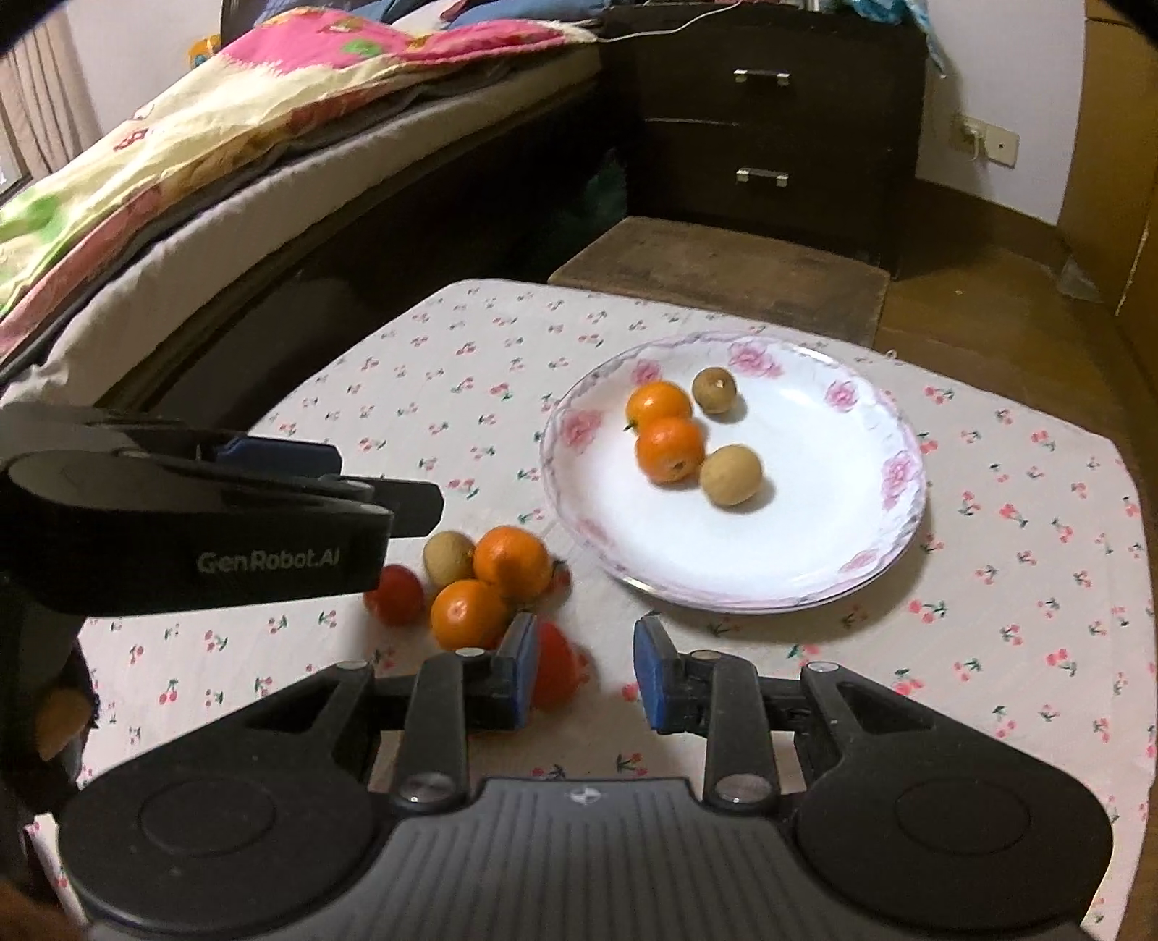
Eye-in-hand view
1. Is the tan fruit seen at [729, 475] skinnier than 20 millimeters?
No
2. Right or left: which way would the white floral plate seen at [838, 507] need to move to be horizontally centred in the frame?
Left
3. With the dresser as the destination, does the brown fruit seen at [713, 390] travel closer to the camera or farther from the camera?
Farther
